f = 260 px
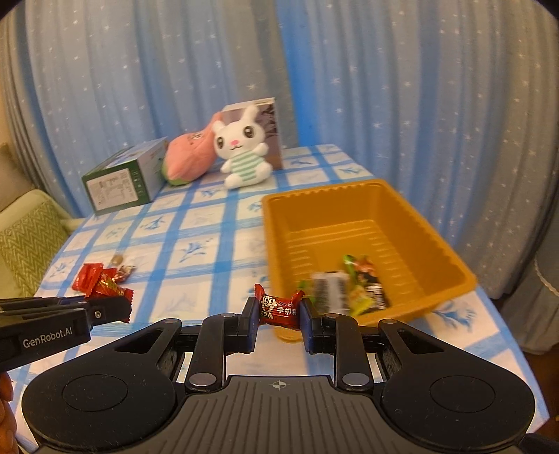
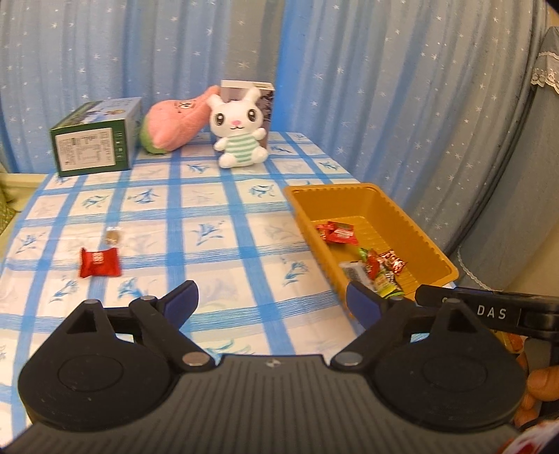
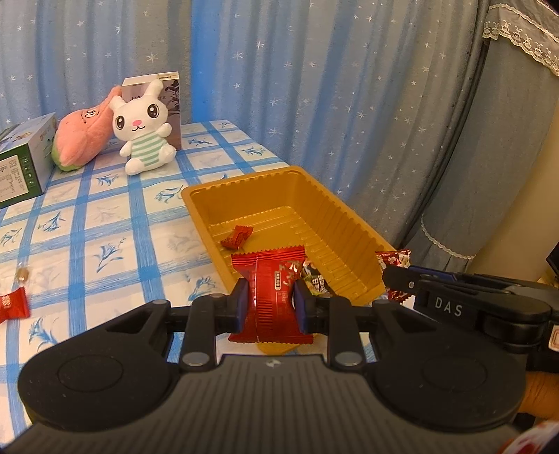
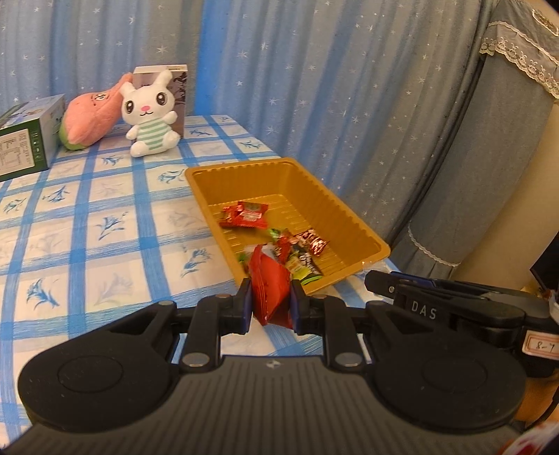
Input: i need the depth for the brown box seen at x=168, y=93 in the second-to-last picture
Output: About 0.50m.
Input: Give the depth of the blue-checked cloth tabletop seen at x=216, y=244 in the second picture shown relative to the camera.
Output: About 0.42m.
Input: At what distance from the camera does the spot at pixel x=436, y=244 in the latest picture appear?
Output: About 1.09m.
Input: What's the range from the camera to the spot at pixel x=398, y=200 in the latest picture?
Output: About 1.25m.
